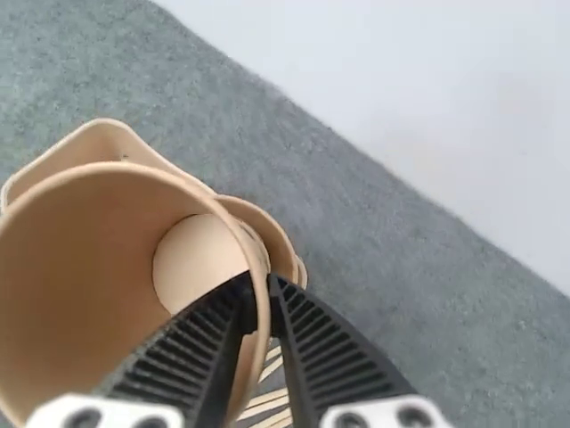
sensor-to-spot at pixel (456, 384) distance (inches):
15.7
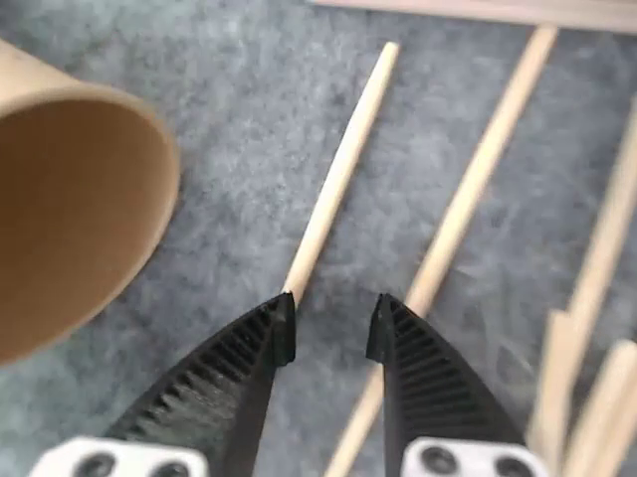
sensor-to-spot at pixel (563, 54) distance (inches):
4.6
